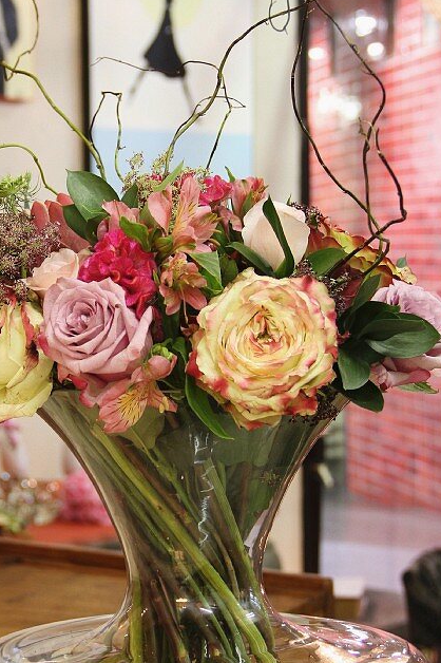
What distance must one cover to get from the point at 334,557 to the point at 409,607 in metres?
2.14

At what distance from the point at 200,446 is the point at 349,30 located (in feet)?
16.9

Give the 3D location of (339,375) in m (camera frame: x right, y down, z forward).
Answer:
(0.08, 0.03, 0.88)

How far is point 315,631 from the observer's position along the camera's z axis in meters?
0.97

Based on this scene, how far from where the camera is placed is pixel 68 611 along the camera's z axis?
1.75 m

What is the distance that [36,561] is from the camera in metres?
2.10

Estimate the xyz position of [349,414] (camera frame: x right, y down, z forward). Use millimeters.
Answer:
(556, 357, 5942)

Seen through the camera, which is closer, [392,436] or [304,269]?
[304,269]

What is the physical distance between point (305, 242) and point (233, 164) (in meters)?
4.61

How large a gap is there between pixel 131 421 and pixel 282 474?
5.4 inches

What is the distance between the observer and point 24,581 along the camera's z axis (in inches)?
76.7

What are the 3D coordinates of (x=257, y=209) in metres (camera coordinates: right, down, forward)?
(0.02, -0.08, 0.87)

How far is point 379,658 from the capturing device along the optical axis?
0.93 meters

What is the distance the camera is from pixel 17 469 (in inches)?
154

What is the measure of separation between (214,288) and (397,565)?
506 cm

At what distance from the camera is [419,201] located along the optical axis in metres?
5.74

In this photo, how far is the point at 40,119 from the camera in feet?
15.4

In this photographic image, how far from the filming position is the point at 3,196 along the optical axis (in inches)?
36.6

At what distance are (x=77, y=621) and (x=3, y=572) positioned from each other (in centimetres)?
102

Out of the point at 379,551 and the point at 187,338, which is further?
the point at 379,551
